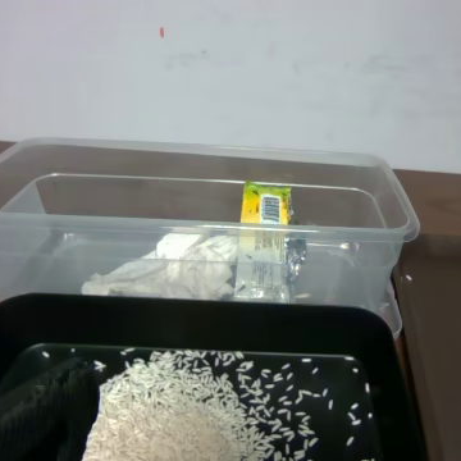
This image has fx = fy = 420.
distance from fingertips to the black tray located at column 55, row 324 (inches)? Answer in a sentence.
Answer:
The black tray located at column 55, row 324 lies roughly 10.4 inches from the fingertips.
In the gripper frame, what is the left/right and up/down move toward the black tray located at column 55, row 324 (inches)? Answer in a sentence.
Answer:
Aligning the claw with the black tray located at column 55, row 324 in the tool frame takes 6.5 inches to the left and 4.7 inches down.
